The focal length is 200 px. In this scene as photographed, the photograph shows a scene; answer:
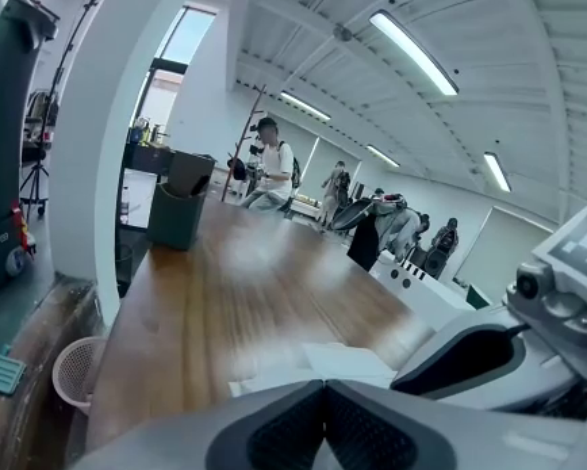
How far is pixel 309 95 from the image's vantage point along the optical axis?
3809 millimetres

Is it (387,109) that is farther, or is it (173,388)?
(387,109)

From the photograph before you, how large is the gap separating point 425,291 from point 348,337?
6.058ft

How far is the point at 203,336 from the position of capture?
7.43 inches

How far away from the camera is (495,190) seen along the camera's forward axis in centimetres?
305.8

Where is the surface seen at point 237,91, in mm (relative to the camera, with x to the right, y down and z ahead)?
(-1392, -3510, 4620)

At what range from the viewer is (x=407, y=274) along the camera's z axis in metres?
1.872

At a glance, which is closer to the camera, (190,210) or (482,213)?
(190,210)

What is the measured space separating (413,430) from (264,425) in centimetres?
5.2

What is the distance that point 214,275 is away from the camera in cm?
30.7

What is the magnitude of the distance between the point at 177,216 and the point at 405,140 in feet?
15.359

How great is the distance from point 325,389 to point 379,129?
486.1 centimetres

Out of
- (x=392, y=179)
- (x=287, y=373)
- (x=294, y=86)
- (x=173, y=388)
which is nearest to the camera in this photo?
(x=173, y=388)

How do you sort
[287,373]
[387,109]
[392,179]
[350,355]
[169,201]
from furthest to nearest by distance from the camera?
[392,179] → [387,109] → [169,201] → [350,355] → [287,373]

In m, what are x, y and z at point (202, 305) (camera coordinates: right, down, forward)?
(-0.115, 0.083, 0.234)

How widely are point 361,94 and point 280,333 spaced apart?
13.045 ft

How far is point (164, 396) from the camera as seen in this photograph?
0.376 feet

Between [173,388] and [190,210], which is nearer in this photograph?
[173,388]

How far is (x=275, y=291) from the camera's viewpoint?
32.7 cm

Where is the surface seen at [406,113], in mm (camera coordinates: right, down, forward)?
(1765, -2075, 2920)

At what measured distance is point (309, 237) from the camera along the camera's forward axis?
0.796 metres

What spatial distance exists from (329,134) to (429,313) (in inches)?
193.07

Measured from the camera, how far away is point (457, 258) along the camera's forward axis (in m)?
3.554
